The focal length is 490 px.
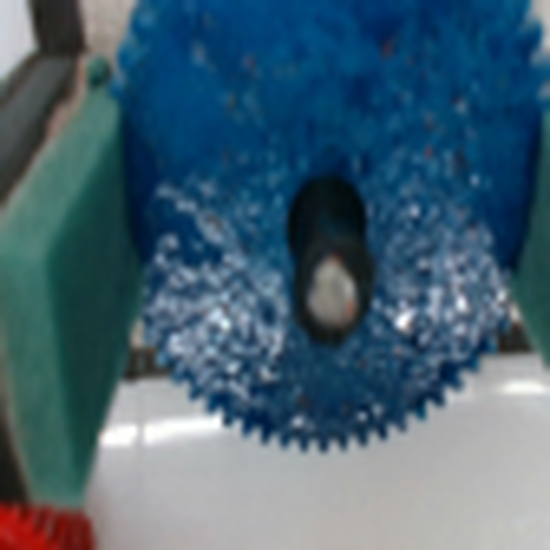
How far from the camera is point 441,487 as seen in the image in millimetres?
417

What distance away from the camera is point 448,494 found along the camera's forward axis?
0.419m

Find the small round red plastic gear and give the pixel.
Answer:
(42, 527)

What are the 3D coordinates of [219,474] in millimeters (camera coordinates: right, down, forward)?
(-52, 178, 419)

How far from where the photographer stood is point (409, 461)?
41.3 cm

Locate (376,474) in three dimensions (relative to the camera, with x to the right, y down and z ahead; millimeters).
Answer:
(89, 178, 416)

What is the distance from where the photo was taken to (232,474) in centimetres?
41.9

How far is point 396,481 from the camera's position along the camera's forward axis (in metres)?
0.416

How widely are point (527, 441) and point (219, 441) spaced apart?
0.282 meters

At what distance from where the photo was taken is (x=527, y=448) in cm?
41.1

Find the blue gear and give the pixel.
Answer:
(311, 245)

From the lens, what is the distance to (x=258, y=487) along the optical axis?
0.420 metres

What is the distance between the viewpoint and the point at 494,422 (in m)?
0.406

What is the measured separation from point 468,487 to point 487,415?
0.075 m

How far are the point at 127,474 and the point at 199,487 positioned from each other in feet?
0.221

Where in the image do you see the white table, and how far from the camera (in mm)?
(396,494), 418 mm
